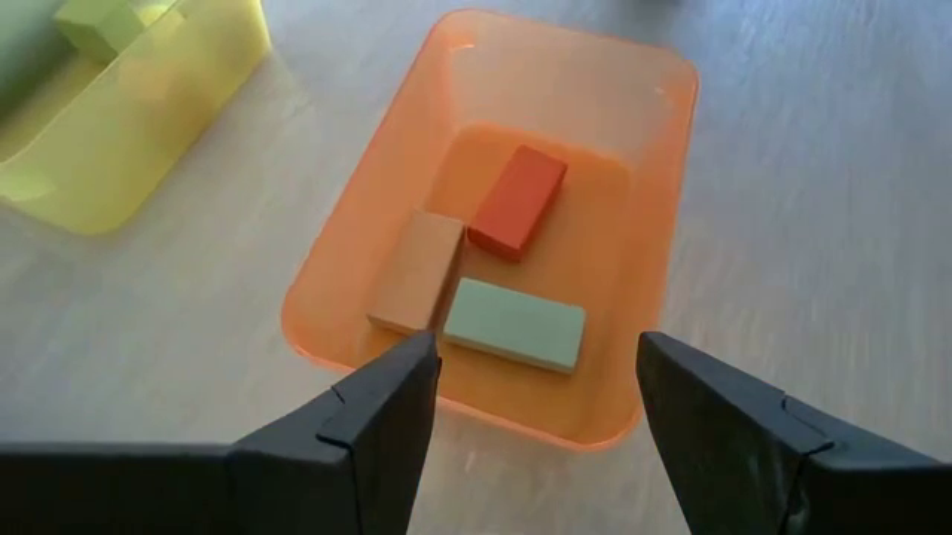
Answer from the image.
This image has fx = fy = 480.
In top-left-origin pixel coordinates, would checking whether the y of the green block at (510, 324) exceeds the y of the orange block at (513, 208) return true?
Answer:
yes
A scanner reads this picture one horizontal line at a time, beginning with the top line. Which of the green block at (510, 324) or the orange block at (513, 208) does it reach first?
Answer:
the orange block
